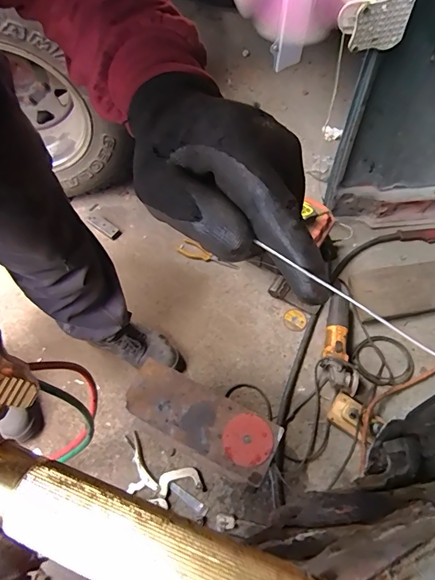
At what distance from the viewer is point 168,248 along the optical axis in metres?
1.334

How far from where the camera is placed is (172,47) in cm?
27.5

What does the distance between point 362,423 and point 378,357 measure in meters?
0.217

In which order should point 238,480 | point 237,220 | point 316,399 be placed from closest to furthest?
1. point 237,220
2. point 238,480
3. point 316,399

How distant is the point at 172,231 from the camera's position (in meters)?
1.353

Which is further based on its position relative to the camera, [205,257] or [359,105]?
[205,257]

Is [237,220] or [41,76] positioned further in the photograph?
[41,76]

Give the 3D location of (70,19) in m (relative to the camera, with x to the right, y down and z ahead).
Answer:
(-0.113, -0.208, 0.308)

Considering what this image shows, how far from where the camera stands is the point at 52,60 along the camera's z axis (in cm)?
92.5

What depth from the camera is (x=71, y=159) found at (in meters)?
1.215

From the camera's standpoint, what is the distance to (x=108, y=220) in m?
1.350

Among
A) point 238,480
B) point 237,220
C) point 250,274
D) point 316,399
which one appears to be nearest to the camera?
point 237,220

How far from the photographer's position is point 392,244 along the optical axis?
4.503 feet

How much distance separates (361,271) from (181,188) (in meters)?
1.192

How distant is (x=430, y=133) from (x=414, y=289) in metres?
0.457

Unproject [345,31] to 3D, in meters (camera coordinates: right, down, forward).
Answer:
(0.279, -0.564, 0.878)

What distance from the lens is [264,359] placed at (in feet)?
3.848

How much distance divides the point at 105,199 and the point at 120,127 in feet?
1.057

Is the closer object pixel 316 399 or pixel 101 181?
pixel 316 399

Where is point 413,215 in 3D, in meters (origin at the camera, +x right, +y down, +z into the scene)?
(0.660, -0.253, 1.372)

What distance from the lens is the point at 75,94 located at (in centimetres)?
102.7

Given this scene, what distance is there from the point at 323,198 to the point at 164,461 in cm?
91.4

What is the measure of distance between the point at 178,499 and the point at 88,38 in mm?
1001
